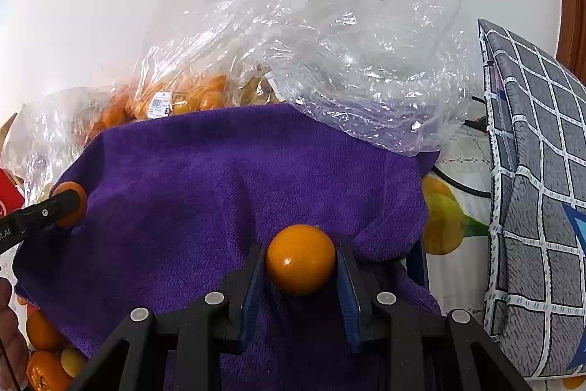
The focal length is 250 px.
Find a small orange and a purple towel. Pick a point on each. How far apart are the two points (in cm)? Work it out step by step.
Small orange: pixel (300, 255), depth ≈ 10.4 cm
Purple towel: pixel (183, 193), depth ≈ 18.9 cm
Offset in the image plane ≈ 9.8 cm
Depth offset = 18.9 - 10.4 = 8.5 cm
Total distance = √(offset in the image plane² + depth offset²) = √(9.8² + 8.5²) = 13.0 cm
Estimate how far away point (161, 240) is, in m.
0.16
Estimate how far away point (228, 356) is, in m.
0.10
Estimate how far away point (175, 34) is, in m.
0.27
